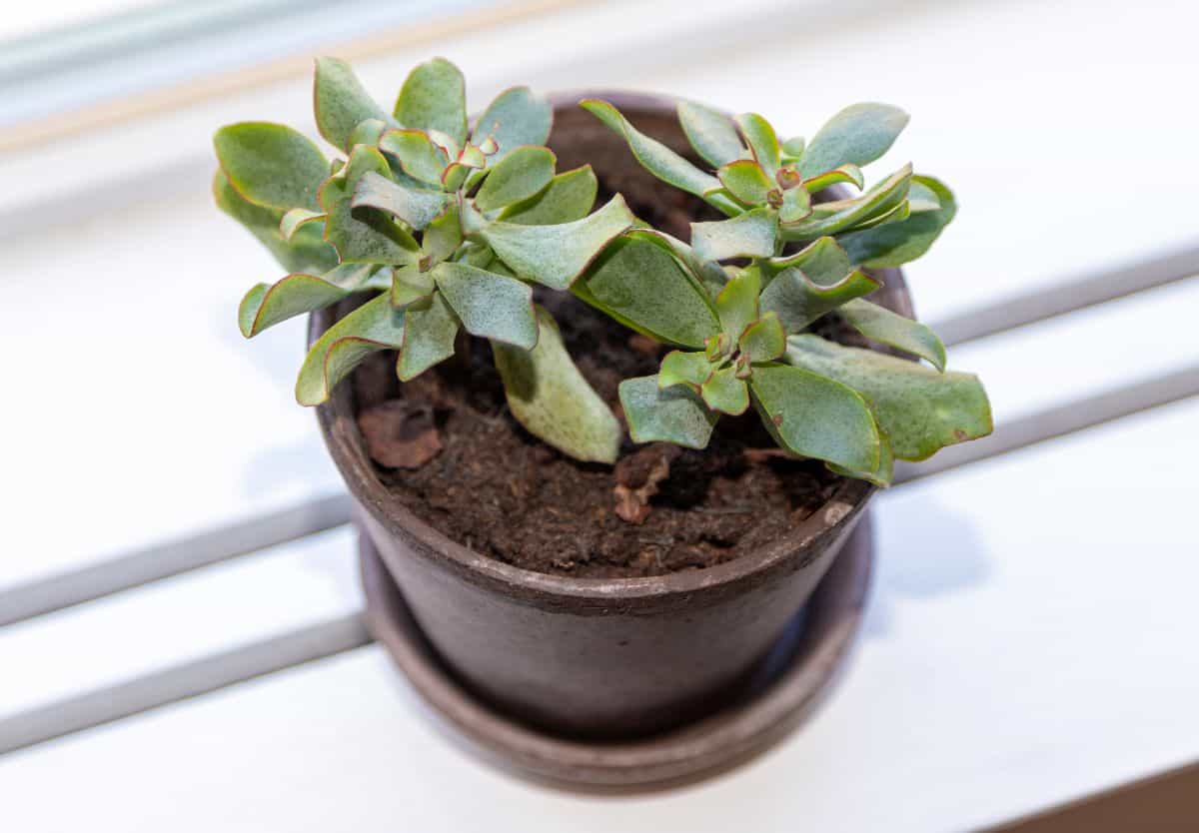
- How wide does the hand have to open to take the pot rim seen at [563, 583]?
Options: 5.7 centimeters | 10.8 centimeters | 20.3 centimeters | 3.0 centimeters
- 10.8 centimeters
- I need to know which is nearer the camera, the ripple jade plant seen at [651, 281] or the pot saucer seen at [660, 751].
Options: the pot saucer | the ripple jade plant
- the ripple jade plant
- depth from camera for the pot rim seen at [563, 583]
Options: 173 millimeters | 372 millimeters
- 372 millimeters
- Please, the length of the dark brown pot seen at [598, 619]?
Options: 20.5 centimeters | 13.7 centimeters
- 13.7 centimeters
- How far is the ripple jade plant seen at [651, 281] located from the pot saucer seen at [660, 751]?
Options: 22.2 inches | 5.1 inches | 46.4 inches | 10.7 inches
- 5.1 inches
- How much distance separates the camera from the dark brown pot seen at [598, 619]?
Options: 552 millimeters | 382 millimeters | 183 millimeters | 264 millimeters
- 382 millimeters
